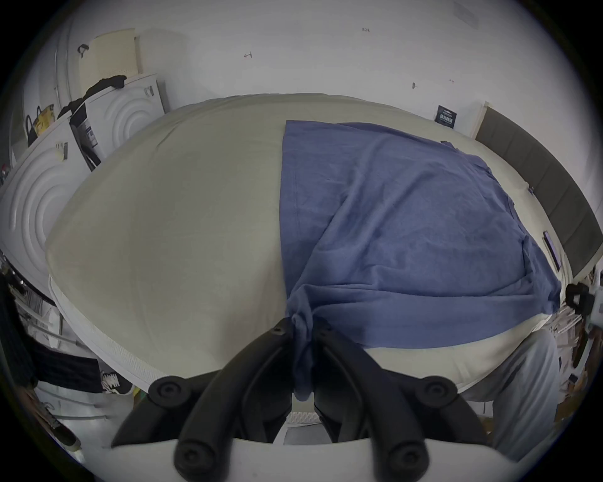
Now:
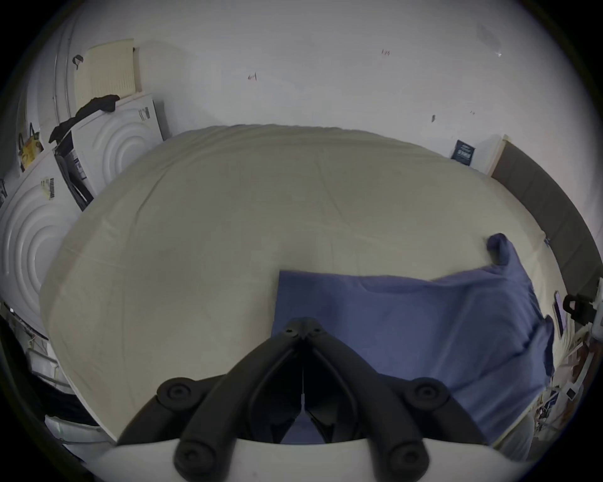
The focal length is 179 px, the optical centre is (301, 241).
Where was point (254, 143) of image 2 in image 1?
[252, 101]
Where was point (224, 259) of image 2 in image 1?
[237, 143]
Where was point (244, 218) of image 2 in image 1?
[251, 128]
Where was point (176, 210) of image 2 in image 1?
[194, 134]
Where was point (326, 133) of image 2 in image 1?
[313, 95]
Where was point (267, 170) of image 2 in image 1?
[265, 111]
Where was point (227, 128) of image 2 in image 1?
[226, 97]
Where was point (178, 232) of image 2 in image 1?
[198, 141]
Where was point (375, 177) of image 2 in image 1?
[352, 114]
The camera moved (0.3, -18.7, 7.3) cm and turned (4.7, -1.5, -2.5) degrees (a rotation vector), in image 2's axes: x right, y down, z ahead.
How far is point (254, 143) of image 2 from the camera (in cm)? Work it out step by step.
Match in image 1: (252, 101)
Lens distortion: too large to triangulate
Depth: about 51.6 cm
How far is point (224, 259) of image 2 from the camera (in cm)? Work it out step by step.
Match in image 1: (237, 143)
Lens distortion: too large to triangulate
Depth: about 23.0 cm
